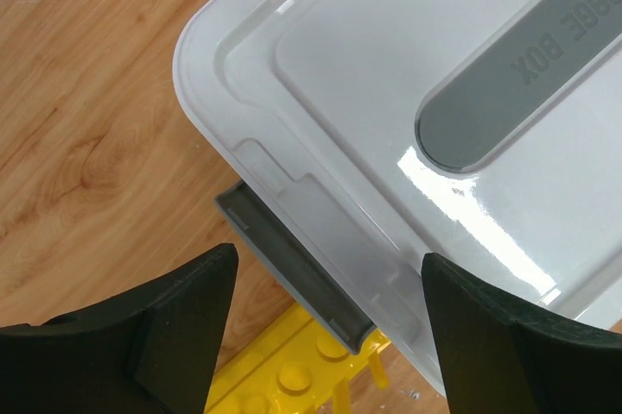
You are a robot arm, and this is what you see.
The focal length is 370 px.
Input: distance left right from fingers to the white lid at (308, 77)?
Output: 8 millimeters to the left
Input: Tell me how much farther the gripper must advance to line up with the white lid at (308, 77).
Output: ~52 millimeters
